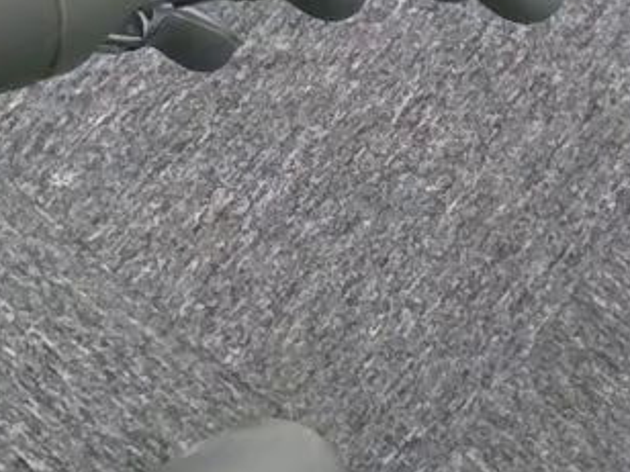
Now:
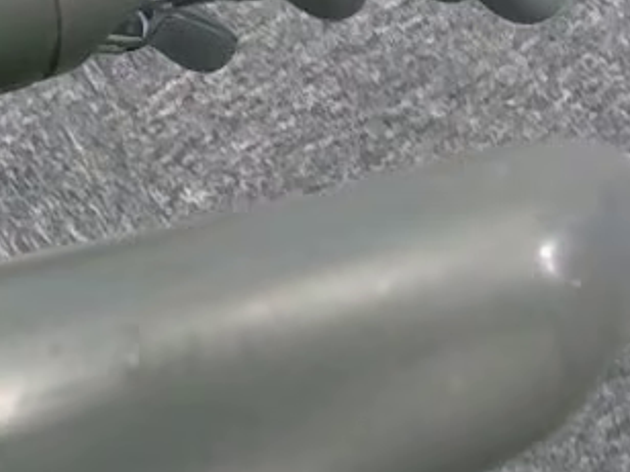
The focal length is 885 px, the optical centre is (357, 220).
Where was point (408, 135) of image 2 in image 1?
[258, 74]
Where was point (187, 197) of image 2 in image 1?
[55, 181]
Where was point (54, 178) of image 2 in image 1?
out of view
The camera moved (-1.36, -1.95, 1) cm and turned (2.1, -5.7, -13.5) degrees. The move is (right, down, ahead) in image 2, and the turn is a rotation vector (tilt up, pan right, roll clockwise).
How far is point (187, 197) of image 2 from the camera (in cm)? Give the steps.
Match in image 1: (55, 181)
Lens distortion: small
Without the rotation = (55, 181) rotated by (-2.1, 5.7, 13.5) degrees = (163, 157)
Disparity in y = 157 - 197 = -40 px
Pixels from centre = 157 - 220 = -63 px
Depth = (focal length × move down - pixels from centre × move ahead) / disparity = (885 × (-1.95) - (-63) × 1) / (-40) = (-1725.75 - (-63)) / (-40) = -1662.75 / (-40) = 41.6 cm
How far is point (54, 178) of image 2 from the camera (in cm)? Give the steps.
Match in image 1: out of view, so can't triangulate
Depth by eye ≈ 41.4 cm
